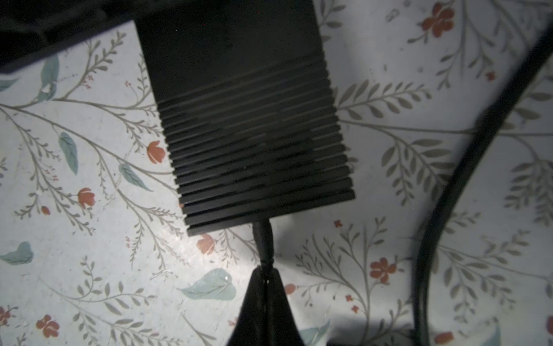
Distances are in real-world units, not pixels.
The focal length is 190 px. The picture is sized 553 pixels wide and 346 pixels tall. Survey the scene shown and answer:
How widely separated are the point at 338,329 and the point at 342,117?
10.9 cm

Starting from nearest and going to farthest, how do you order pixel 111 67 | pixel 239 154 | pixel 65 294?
pixel 239 154, pixel 111 67, pixel 65 294

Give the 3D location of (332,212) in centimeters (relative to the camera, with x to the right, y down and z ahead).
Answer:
(3.4, 2.1, 10.1)

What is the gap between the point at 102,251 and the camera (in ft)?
0.392

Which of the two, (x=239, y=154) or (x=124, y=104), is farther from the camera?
(x=124, y=104)

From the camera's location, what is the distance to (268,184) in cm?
7.2

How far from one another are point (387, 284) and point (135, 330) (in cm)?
15.5

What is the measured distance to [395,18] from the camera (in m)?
0.088

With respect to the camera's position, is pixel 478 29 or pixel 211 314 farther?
pixel 211 314

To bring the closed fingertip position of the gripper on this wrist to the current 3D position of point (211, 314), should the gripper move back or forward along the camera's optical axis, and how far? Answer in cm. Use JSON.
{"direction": "forward", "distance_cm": 2.2}

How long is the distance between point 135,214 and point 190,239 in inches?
1.39

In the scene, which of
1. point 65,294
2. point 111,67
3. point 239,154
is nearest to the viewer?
point 239,154

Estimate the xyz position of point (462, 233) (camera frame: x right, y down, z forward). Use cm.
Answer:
(9.7, 3.0, 9.6)

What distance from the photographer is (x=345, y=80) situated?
93 millimetres

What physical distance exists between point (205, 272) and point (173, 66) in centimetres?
10.2

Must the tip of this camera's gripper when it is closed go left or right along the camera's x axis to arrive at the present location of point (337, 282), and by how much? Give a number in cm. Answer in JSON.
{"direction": "right", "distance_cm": 4.0}

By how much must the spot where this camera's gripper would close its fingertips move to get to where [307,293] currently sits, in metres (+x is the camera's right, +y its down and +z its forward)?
(0.024, 0.015, 0.014)

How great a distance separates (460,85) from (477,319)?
0.110m

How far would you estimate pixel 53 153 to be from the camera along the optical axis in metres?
0.115

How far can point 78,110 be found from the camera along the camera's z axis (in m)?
0.110

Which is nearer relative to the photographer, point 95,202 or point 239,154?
point 239,154

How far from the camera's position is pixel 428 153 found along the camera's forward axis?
0.093m

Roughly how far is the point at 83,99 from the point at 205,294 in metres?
0.126

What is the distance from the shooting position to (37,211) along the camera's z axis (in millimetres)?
121

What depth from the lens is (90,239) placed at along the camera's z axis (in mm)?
119

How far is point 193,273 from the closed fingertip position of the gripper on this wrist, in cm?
4.7

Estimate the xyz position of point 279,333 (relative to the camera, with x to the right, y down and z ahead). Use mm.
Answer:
(4, 47, 58)
